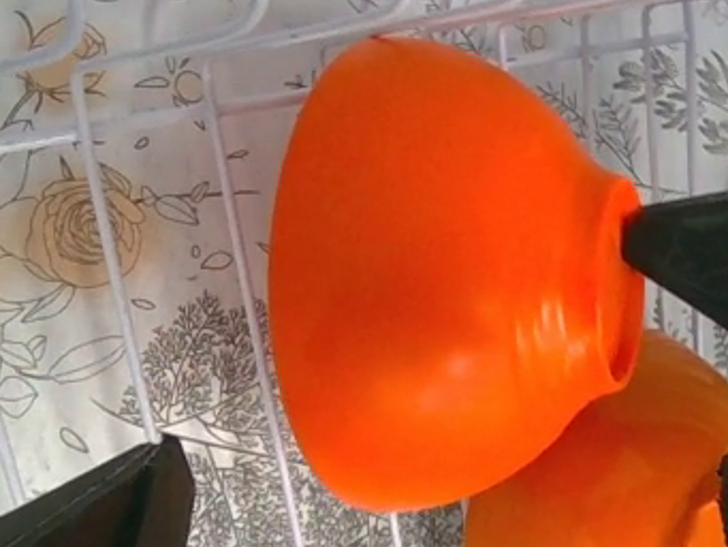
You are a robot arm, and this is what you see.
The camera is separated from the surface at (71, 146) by 9 inches.
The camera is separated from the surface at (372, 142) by 7 inches.
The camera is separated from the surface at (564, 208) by 8 inches.
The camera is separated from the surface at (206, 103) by 9 inches.
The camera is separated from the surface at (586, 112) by 12 inches.
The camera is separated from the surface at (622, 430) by 10 inches.
